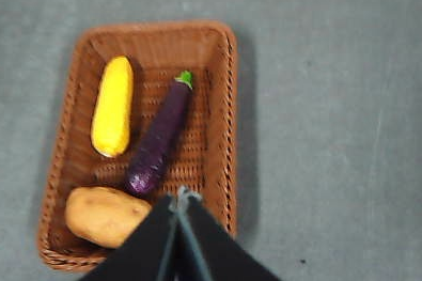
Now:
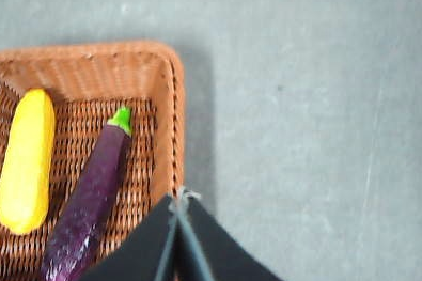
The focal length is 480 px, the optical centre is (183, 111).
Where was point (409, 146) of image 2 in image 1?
[412, 106]
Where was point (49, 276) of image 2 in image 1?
[133, 181]
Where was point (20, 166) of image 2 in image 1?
[111, 105]
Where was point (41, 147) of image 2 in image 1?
[125, 93]
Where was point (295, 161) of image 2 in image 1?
[321, 116]
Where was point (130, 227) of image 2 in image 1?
[191, 158]
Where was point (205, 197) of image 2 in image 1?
[249, 140]
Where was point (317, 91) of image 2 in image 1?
[339, 66]
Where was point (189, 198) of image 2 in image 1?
on the gripper
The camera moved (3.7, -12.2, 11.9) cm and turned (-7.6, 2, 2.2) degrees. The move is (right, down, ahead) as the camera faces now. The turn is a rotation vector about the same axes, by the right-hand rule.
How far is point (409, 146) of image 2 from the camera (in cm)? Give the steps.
Match in image 1: (412, 106)
Lens distortion: small
Corrected for the turn = (412, 106) rotated by (7.6, -2, -2.2) degrees = (393, 34)
Parallax in y = 34 − 146 = -112 px
Pixels from centre = 34 − 111 = -77 px
Depth = (focal length × move down − pixels from centre × move ahead) ÷ parallax = (480 × (-12.2) − (-77) × 11.9) ÷ (-112) = (-5856 − (-916.3)) ÷ (-112) = -4939.7 ÷ (-112) = 44.1 cm
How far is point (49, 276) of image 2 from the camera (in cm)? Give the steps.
Match in image 1: (133, 181)
Lens distortion: small
Corrected for the turn = (133, 181) rotated by (7.6, -2, -2.2) degrees = (118, 119)
Parallax in y = 119 − 276 = -157 px
Pixels from centre = 119 − 111 = 8 px
Depth = (focal length × move down − pixels from centre × move ahead) ÷ parallax = (480 × (-12.2) − 8 × 11.9) ÷ (-157) = (-5856 − 95.2) ÷ (-157) = -5951.2 ÷ (-157) = 37.9 cm
